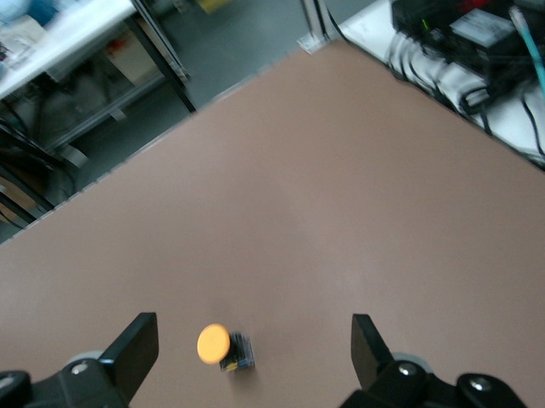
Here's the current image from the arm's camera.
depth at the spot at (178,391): 421 mm
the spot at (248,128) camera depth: 639 mm
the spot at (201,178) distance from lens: 614 mm
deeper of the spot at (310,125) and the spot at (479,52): the spot at (310,125)
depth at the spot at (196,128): 697 mm
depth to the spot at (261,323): 428 mm
